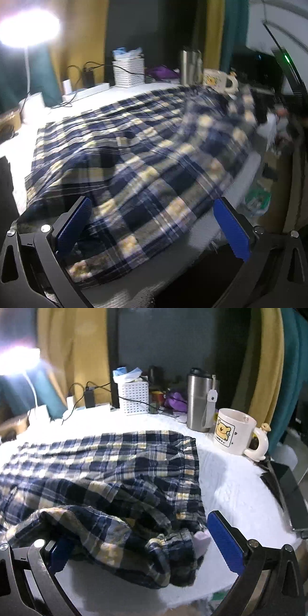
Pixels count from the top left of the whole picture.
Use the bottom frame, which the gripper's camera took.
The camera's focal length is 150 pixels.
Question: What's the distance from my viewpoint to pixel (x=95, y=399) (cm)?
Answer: 51.5 centimetres, roughly.

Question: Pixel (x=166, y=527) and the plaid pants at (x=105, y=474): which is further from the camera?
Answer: It's the plaid pants at (x=105, y=474).

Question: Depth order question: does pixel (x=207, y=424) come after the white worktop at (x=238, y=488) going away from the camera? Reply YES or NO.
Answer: YES

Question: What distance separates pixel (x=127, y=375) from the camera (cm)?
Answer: The depth is 39.7 centimetres.

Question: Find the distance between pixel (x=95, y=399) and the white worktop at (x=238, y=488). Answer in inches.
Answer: It comes to 22.2 inches.

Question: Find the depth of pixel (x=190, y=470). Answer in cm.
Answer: Somewhere near 22.3 centimetres.

